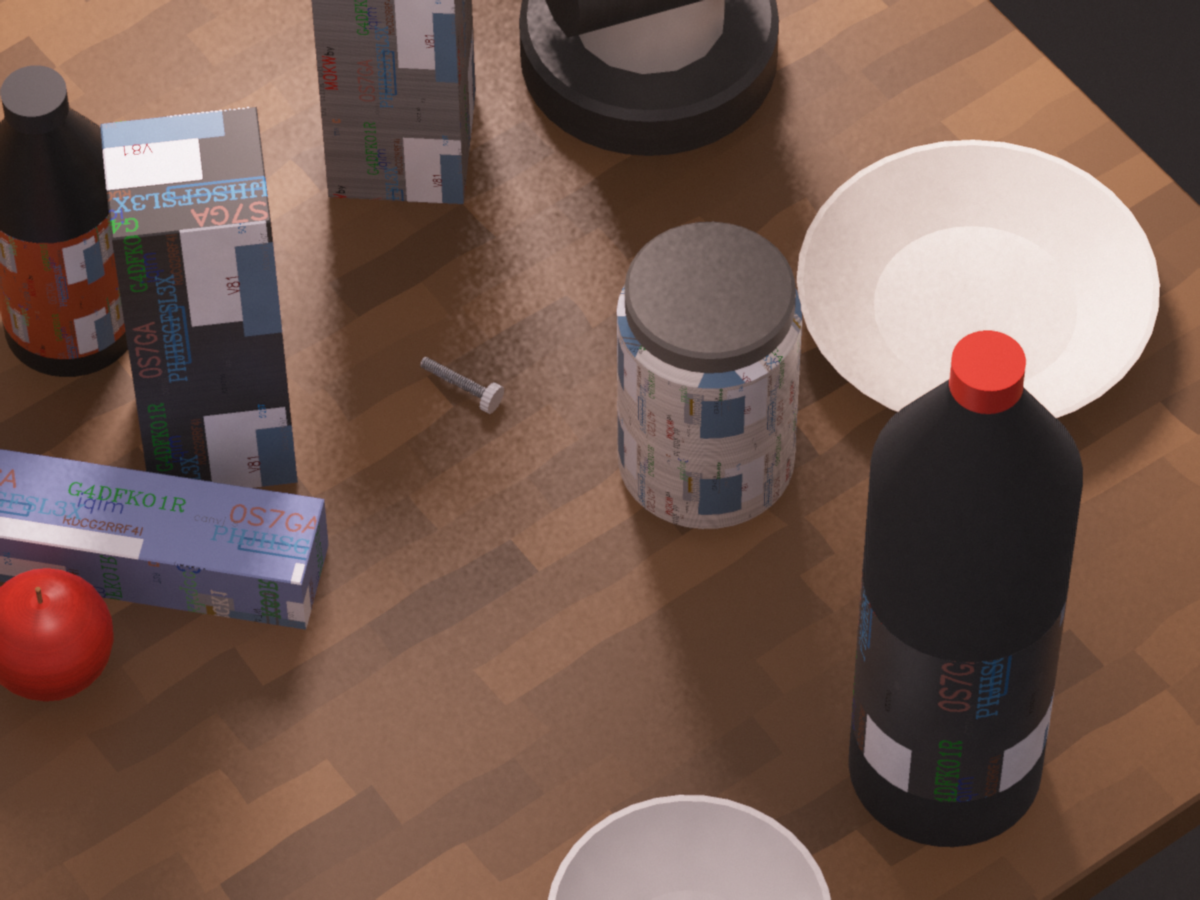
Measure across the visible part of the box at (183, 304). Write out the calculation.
True size ≈ 7.0 cm
Edge pixels: (122, 311), (278, 294)
Size in pixels = √((278 - 122)² + (311 - 294)²) = 157 px
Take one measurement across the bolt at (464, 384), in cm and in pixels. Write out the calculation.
True size ≈ 4.4 cm
Edge pixels: (421, 363), (500, 402)
Size in pixels = √((500 - 421)² + (402 - 363)²) = 88 px
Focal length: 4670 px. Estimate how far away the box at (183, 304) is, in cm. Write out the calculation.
Depth = focal length · true size / size in pixels = 4670 · 7.0 / 157 = 208.2 cm
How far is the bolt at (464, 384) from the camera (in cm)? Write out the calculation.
Depth = focal length · true size / size in pixels = 4670 · 4.4 / 88 = 233.5 cm
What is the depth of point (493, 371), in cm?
224.3
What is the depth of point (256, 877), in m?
2.085
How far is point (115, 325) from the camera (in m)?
2.228
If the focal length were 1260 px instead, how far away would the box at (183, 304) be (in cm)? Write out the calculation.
Depth = focal length · true size / size in pixels = 1260 · 7.0 / 157 = 56.2 cm
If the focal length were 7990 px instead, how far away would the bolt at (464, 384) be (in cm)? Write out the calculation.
Depth = focal length · true size / size in pixels = 7990 · 4.4 / 88 = 399.5 cm
